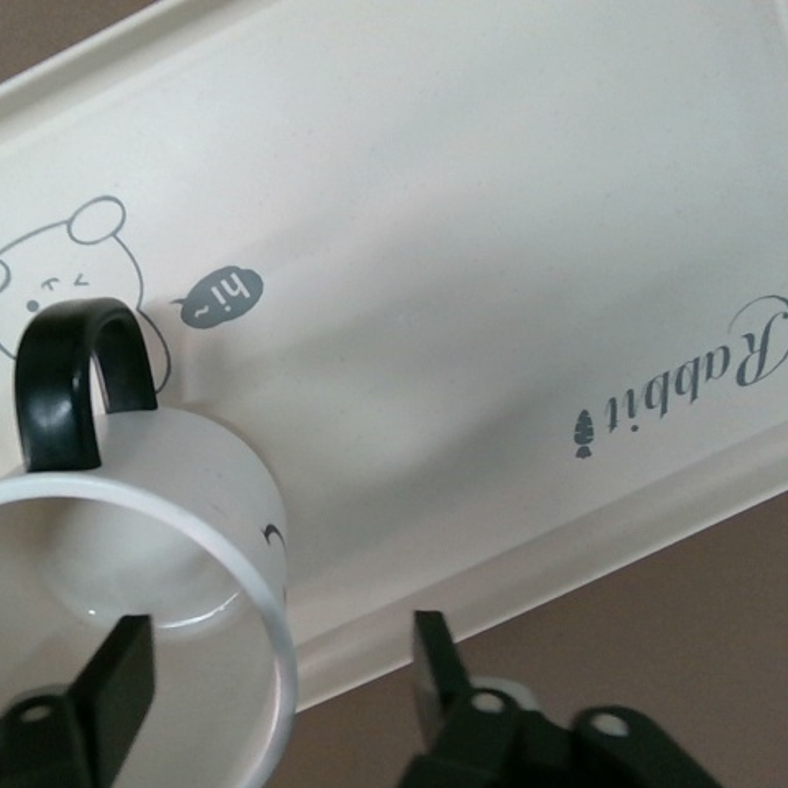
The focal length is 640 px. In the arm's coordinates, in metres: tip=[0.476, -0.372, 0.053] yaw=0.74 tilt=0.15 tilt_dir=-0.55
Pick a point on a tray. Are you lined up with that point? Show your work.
Tray: at (491, 261)
Going straight down, the gripper lands at: (283, 641)
Error right in the image ≈ 0.068 m
Error up in the image ≈ 0.094 m
Image right, in the arm's axes = (cos(yaw), sin(yaw)) = (cos(0.74), sin(0.74)) = (0.738, 0.674)
Image up, in the arm's axes = (-sin(yaw), cos(yaw)) = (-0.674, 0.738)
Move = error right * image right + error up * image up = 0.068 * (0.738, 0.674) + 0.094 * (-0.674, 0.738) = (-0.013, 0.115) m
New position = tip + move = (0.476, -0.372) + (-0.013, 0.115) = (0.463, -0.257) m
Distance to move = sqrt((-0.013)^2 + 0.115^2) = 0.116 m
Lined up (within 0.02 m)? 0.116 >= 0.02, so no
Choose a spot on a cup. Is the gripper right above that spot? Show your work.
Cup: at (189, 532)
Going straight down, the gripper lands at: (283, 641)
Error right in the image ≈ -0.017 m
Error up in the image ≈ 0.042 m
Image right, in the arm's axes = (cos(yaw), sin(yaw)) = (cos(0.74), sin(0.74)) = (0.738, 0.674)
Image up, in the arm's axes = (-sin(yaw), cos(yaw)) = (-0.674, 0.738)
Move = error right * image right + error up * image up = -0.017 * (0.738, 0.674) + 0.042 * (-0.674, 0.738) = (-0.041, 0.020) m
New position = tip + move = (0.476, -0.372) + (-0.041, 0.020) = (0.435, -0.352) m
Distance to move = sqrt((-0.041)^2 + 0.020^2) = 0.046 m
Lined up (within 0.02 m)? 0.046 >= 0.02, so no
